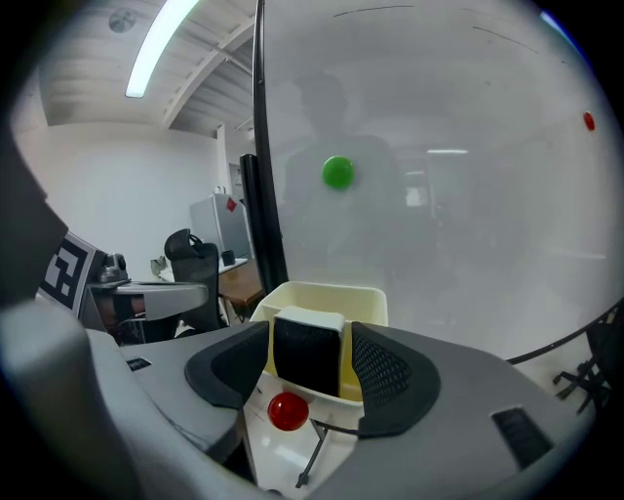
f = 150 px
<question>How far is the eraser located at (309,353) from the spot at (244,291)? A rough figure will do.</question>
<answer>800 millimetres</answer>
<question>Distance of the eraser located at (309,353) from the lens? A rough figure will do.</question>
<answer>90 millimetres</answer>
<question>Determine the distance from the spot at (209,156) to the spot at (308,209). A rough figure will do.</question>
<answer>3192 millimetres</answer>
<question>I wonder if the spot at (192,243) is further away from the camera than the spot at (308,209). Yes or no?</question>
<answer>yes</answer>
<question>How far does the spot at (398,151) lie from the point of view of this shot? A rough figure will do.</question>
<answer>114 millimetres</answer>
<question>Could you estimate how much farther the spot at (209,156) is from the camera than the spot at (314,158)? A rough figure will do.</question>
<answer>1987 millimetres</answer>
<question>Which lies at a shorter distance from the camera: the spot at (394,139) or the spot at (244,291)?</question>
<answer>the spot at (394,139)</answer>
